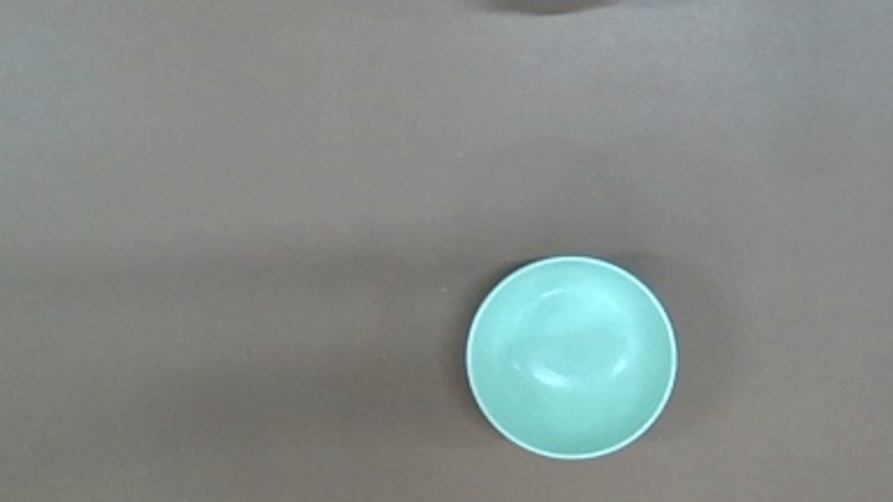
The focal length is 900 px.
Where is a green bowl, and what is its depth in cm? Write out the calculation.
Position in the image: (570, 355)
Endpoints: (468, 358), (676, 358)
Size in pixels = 676 − 468 = 208 px
Real size ≈ 13.8 cm
Distance = focal length × real size / size in pixels = 900 × 13.8 / 208 = 59.7 cm
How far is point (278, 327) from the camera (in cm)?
63.7
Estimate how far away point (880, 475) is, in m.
0.626
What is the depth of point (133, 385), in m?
0.648
